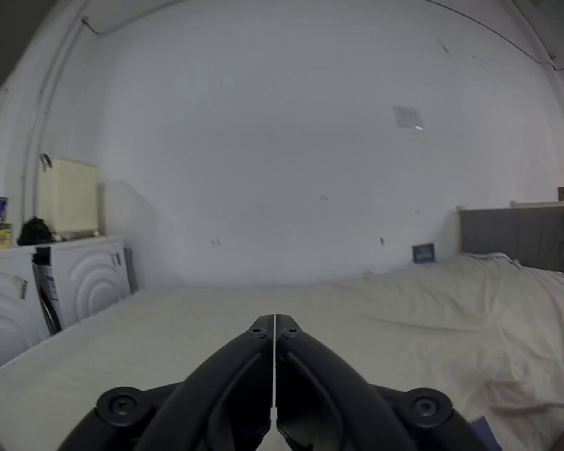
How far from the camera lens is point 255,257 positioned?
1.236 metres

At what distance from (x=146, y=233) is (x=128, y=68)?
151.0cm

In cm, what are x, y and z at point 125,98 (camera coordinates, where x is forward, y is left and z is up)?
(124.5, 125.2, 102.7)

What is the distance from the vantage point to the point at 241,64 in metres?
1.214

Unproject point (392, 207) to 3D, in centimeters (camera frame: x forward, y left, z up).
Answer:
(121.2, -67.1, 10.7)

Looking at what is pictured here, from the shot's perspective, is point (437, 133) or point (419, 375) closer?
point (419, 375)

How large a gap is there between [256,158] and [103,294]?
1.173 m

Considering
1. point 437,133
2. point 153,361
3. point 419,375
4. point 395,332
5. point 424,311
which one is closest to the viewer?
point 419,375

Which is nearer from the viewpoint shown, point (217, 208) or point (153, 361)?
point (153, 361)

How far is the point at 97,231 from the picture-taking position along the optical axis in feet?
3.612

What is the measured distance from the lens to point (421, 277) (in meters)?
0.918

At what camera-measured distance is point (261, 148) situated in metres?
1.222

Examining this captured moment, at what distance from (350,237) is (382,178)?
0.409m

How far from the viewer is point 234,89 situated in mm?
1219

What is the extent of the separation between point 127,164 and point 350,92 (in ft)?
5.296

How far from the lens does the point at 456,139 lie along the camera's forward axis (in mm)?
1171

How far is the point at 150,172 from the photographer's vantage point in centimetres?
124.7

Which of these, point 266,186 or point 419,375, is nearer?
point 419,375

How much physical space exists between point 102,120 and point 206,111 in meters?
1.017

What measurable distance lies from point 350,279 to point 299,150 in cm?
77.9

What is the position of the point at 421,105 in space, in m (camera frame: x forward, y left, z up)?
(1.178, -0.994, 0.834)

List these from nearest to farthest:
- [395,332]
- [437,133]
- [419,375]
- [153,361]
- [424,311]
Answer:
[419,375] → [153,361] → [395,332] → [424,311] → [437,133]

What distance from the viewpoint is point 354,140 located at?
1206mm
